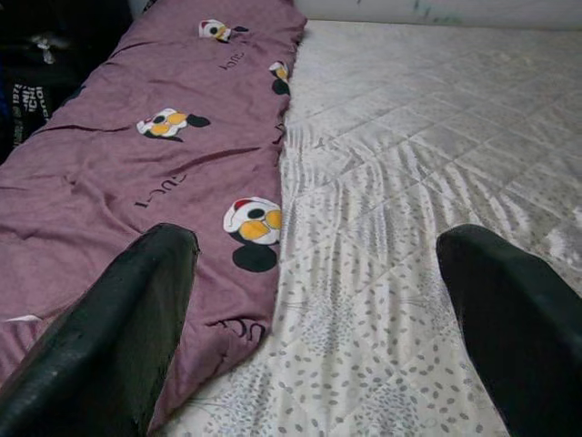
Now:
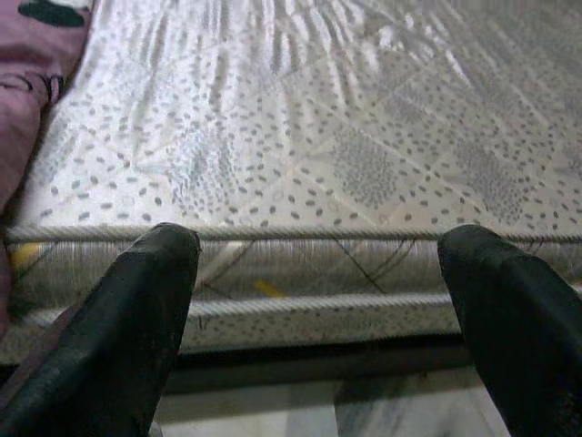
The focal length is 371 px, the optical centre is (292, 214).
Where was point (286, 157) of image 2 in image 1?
[473, 433]
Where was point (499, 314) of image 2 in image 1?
on the gripper
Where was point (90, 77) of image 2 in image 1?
[283, 321]
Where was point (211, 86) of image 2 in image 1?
[387, 330]
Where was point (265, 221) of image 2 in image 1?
out of view
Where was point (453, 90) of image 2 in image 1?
out of view
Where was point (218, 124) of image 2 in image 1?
[399, 382]
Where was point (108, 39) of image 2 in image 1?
[294, 272]
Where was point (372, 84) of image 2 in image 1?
hidden
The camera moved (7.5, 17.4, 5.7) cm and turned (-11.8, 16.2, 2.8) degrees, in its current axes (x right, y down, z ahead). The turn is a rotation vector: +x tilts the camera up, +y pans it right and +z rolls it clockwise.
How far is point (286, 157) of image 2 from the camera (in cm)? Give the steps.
In image 1: (473, 433)
Lens distortion: small
Corrected for the turn = (473, 433) rotated by (11.8, -16.2, -2.8) degrees = (353, 321)
Shift in y = 321 - 157 = 164 px
Pixels from centre = 321 - 214 = 107 px
Depth = (focal length * move down - pixels from centre * move ahead) / shift = (371 * 17.4 - 107 * 5.7) / 164 = (6455.4 - 609.9) / 164 = 5845.5 / 164 = 35.6 cm
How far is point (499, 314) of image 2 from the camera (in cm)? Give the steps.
In image 1: it moves with the camera, so can't triangulate
Depth by eye ~ 7.5 cm
